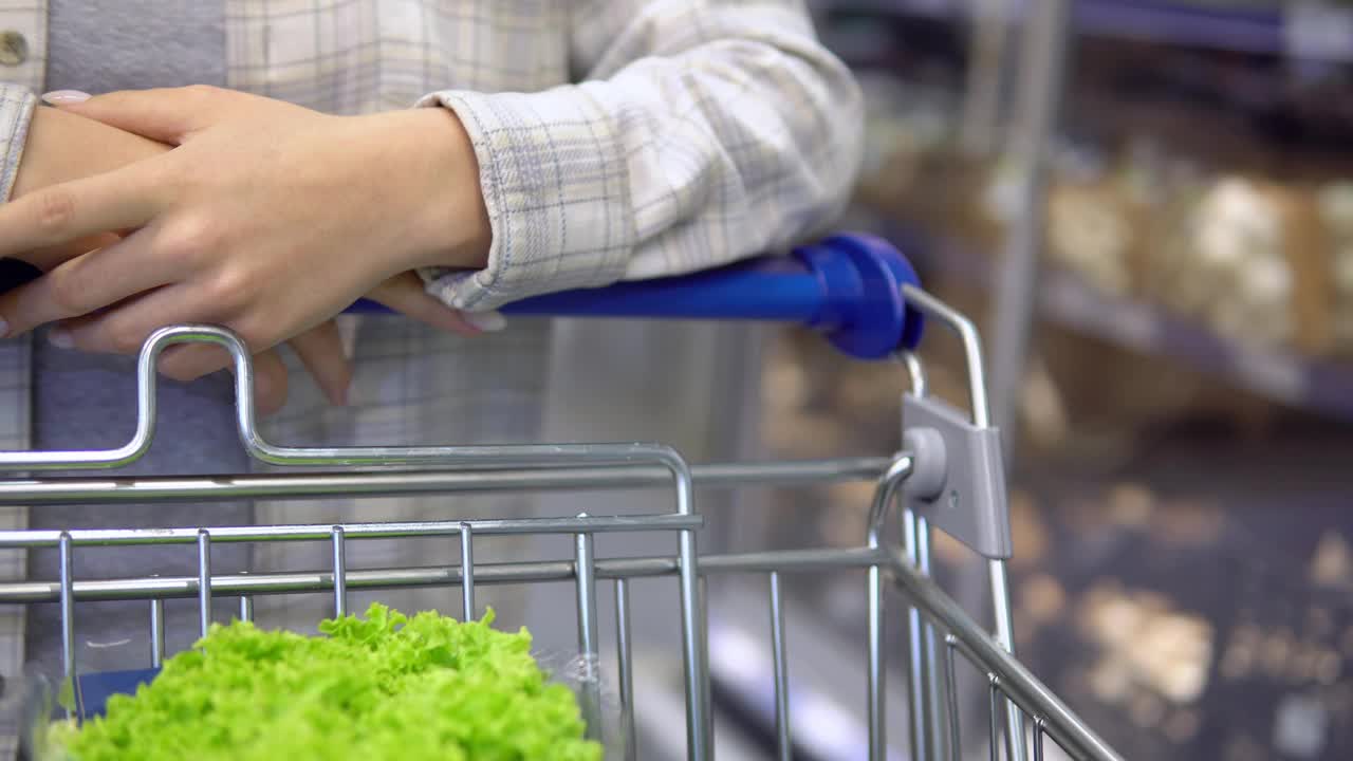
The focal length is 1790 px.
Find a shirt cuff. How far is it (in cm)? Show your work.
Position in the image: (540, 196)
Opposite edges: (535, 293), (551, 90)
Size in pixels = sqrt((551 - 535)^2 + (293 - 90)^2) = 204 px
True size ≈ 8.5 cm
Distance = focal length * true size / size in pixels = 1790 * 8.5 / 204 = 74.6 cm
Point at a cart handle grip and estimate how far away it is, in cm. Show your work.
Position in the image: (766, 292)
Opposite edges: (352, 308), (916, 283)
Size in pixels = sqrt((916 - 352)^2 + (308 - 283)^2) = 565 px
True size ≈ 25.0 cm
Distance = focal length * true size / size in pixels = 1790 * 25.0 / 565 = 79.2 cm
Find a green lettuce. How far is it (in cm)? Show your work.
Position in the image: (344, 698)
Opposite edges: (56, 726), (567, 689)
Size in pixels = sqrt((567 - 56)^2 + (726 - 689)^2) = 512 px
True size ≈ 16.8 cm
Distance = focal length * true size / size in pixels = 1790 * 16.8 / 512 = 58.7 cm
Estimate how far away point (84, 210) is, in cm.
65.4
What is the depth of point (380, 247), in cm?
71.1
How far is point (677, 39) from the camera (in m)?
0.846
